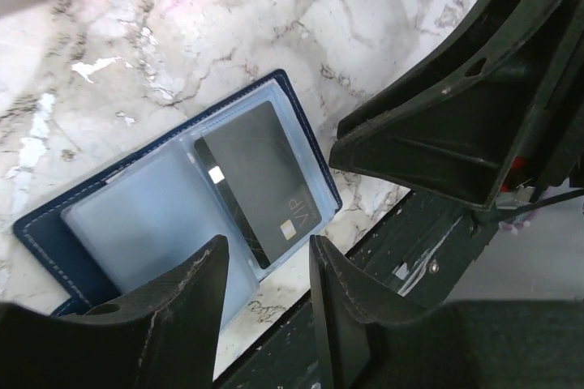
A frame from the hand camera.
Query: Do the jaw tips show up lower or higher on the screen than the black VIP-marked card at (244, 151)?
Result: In the image, the jaw tips appear lower than the black VIP-marked card at (244, 151).
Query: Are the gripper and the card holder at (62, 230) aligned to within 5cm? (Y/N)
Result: N.
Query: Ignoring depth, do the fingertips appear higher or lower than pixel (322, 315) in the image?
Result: In the image, the fingertips appear higher than pixel (322, 315).
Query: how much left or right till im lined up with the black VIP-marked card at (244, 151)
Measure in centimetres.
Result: Roughly 1.6cm to the left for the black VIP-marked card at (244, 151).
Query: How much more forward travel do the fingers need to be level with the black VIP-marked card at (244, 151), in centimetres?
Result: I'd say 6.2cm.
